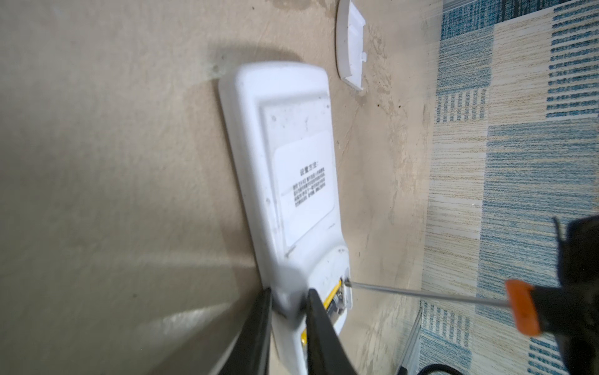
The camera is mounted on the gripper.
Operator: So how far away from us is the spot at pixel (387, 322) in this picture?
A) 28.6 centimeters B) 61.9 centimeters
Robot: A
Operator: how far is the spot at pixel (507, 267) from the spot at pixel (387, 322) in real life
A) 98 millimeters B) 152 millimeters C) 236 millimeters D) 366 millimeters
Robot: D
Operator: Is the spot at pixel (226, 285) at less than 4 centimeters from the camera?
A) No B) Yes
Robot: A
